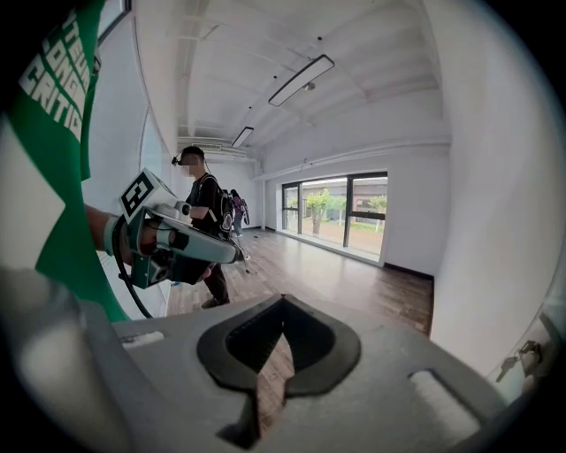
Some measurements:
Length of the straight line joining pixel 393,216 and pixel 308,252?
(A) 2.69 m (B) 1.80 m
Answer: B
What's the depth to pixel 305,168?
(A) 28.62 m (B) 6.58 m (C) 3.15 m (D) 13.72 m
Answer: C
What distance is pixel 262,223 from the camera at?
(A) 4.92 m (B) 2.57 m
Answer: A
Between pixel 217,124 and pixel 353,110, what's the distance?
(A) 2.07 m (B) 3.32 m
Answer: B
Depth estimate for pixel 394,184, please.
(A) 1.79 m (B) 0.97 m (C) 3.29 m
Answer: A
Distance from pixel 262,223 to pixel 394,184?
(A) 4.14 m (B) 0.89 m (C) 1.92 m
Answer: A
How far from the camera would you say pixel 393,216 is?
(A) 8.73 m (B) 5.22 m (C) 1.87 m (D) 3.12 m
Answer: C
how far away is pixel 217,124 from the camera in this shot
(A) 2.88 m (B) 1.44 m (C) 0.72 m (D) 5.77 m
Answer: A
